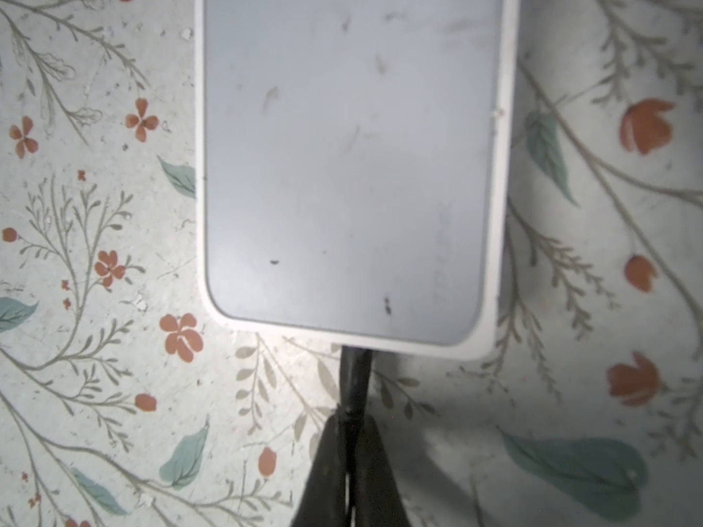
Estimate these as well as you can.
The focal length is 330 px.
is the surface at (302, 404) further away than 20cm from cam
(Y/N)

N

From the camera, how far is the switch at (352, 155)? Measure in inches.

2.8in

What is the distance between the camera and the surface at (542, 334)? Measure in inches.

3.3in

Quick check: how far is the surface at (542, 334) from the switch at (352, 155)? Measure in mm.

63mm

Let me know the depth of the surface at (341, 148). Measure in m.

0.072m

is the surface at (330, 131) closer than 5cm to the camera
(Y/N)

N

